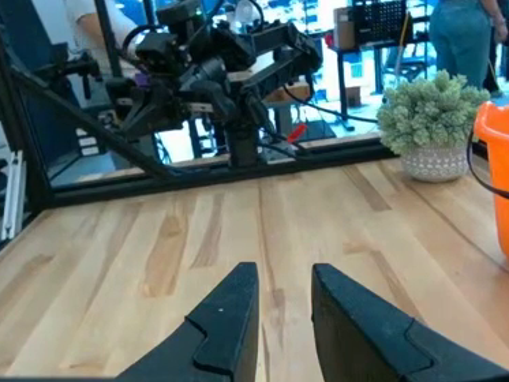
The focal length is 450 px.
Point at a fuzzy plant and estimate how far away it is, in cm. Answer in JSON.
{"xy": [426, 118], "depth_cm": 57.0}
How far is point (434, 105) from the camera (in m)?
0.566
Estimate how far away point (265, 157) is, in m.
0.769
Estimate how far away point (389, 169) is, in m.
0.699
